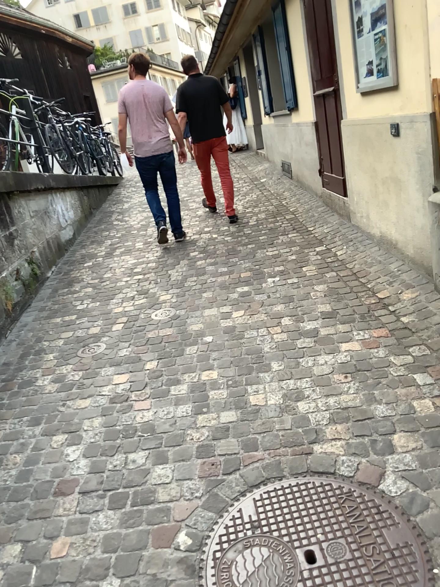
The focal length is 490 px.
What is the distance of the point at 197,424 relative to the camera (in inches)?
91.3

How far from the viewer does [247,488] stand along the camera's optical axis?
1.90m

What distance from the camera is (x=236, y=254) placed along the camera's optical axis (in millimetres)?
4527

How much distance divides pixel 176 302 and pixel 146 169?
1820mm

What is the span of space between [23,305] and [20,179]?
1213 millimetres

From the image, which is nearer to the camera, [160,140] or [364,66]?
[364,66]

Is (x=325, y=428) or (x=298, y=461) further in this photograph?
(x=325, y=428)

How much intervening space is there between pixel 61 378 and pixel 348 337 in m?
1.71

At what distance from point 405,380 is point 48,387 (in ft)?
6.47

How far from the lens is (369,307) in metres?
3.08

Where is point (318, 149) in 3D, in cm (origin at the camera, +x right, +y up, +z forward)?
(100, 146, 498)

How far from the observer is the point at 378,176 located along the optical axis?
3623mm

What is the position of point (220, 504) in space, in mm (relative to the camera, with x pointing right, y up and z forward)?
(-3, -807, 1849)

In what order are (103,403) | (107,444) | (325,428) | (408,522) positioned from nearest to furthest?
(408,522) → (325,428) → (107,444) → (103,403)

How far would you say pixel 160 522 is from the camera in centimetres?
181

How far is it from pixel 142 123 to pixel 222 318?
8.24 feet

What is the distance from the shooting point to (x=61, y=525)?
6.16ft

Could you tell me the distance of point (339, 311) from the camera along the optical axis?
122 inches

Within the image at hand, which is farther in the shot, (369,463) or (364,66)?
(364,66)

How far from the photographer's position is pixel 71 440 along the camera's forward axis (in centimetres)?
235

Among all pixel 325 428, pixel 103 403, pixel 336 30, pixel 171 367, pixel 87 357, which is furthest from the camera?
pixel 336 30

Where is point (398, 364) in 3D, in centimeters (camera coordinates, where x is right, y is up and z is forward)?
(91, -37, 248)

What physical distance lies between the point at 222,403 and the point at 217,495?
0.59 m
